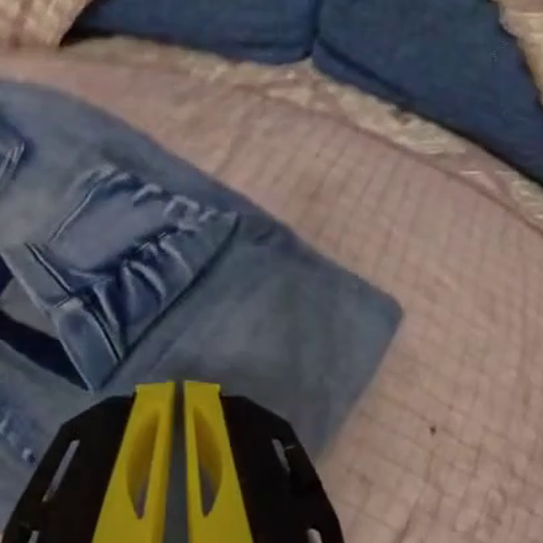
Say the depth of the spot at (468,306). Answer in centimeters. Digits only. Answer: 34.9
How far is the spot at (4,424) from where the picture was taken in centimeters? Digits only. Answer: 21.6
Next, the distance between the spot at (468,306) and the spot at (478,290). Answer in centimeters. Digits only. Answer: 2.6
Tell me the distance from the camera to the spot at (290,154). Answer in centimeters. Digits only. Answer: 42.8
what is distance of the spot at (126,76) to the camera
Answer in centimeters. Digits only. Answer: 50.9
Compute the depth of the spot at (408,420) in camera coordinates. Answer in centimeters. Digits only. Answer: 27.8
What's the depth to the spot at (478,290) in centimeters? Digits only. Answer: 36.2
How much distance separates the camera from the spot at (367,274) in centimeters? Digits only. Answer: 34.8
